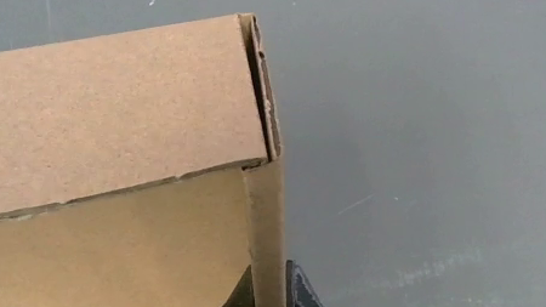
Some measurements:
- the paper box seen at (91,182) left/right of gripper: Left.
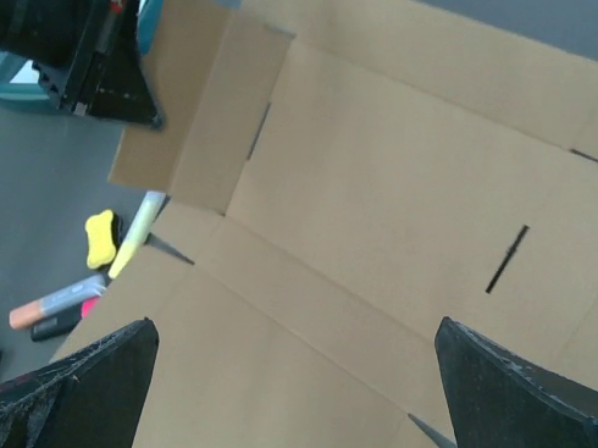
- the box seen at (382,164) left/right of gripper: Right.
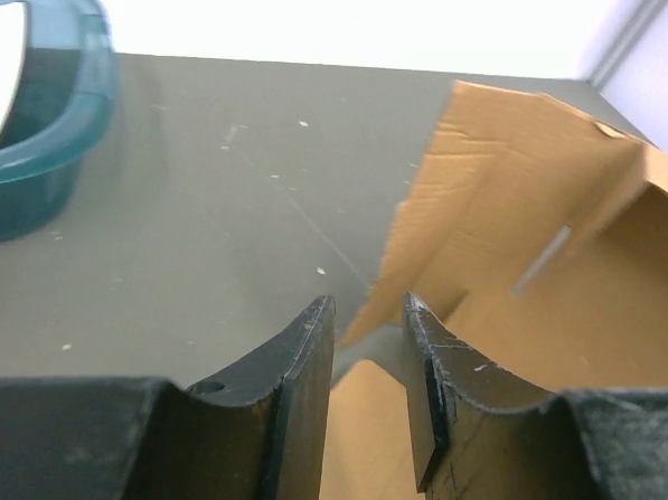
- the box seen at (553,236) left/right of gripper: Right.
